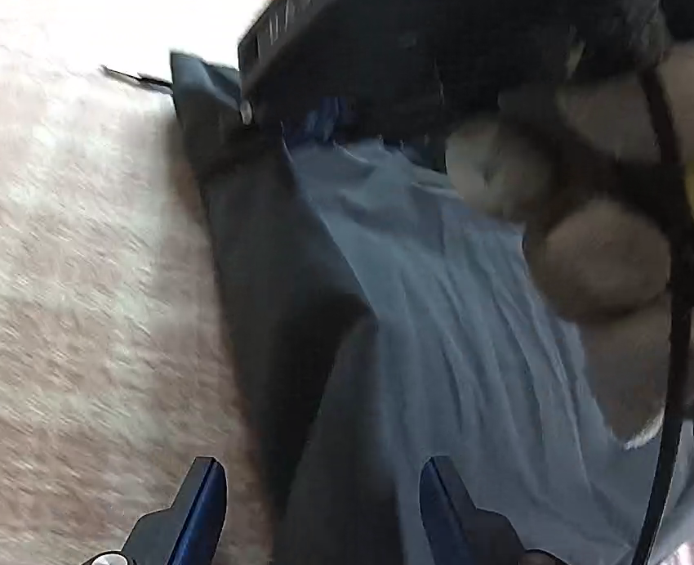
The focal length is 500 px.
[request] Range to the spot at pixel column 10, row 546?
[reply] 9.3 cm
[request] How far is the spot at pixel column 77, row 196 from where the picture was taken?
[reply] 17.8 cm
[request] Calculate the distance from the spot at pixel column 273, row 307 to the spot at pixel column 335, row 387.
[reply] 3.3 cm
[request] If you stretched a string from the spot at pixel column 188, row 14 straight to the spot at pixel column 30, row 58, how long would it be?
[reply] 15.1 cm
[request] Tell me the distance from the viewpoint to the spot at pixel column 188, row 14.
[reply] 33.3 cm
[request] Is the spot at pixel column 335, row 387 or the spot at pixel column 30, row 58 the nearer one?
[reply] the spot at pixel column 335, row 387
